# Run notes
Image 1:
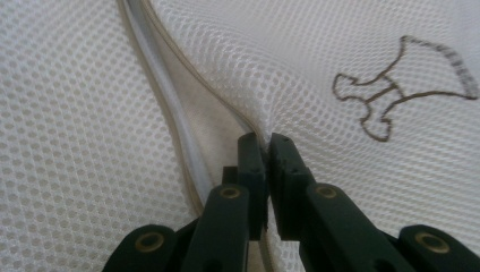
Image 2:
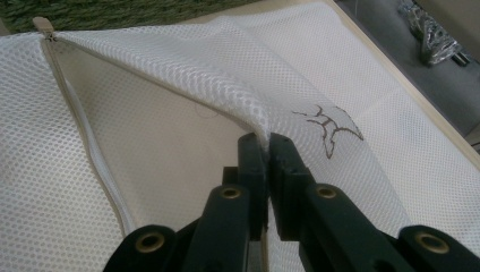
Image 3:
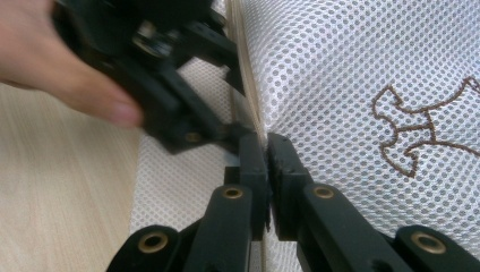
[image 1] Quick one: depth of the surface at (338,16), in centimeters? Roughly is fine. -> 19 centimetres
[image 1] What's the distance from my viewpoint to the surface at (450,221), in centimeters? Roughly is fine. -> 16 centimetres
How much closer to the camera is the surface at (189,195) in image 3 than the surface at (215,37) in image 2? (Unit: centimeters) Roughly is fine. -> 11 centimetres
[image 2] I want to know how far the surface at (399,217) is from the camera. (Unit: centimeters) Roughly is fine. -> 25 centimetres
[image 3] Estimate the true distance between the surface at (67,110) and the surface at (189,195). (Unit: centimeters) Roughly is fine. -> 13 centimetres
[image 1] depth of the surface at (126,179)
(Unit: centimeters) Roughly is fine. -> 10 centimetres
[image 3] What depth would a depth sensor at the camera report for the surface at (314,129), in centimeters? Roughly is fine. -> 13 centimetres
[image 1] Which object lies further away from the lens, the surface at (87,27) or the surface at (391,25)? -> The surface at (391,25)
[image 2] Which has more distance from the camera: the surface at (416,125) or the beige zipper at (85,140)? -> The surface at (416,125)
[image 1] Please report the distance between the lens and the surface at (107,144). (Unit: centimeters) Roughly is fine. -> 10 centimetres
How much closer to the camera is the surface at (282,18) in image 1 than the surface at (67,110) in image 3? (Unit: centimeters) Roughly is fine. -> 4 centimetres
